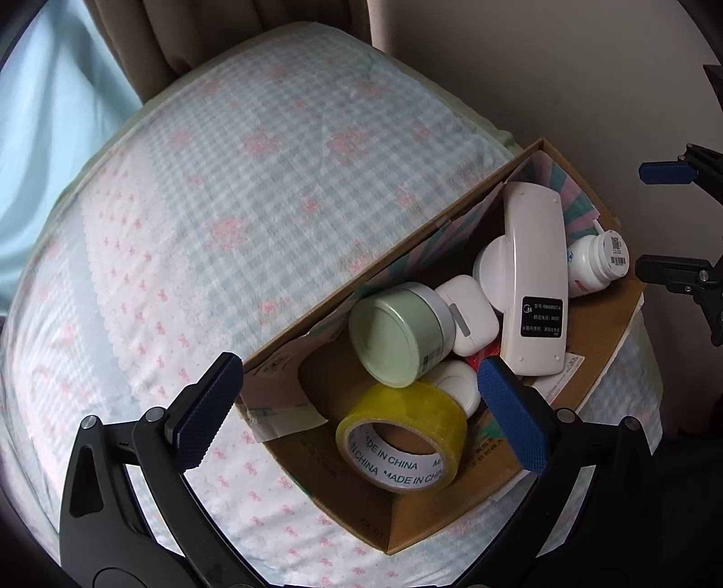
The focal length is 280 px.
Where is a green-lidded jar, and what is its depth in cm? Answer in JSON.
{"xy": [402, 327], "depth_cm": 16.6}
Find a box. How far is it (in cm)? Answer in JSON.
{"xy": [347, 505], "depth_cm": 14.6}
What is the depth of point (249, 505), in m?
0.211
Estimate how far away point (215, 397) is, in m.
0.082
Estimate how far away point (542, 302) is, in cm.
17.5
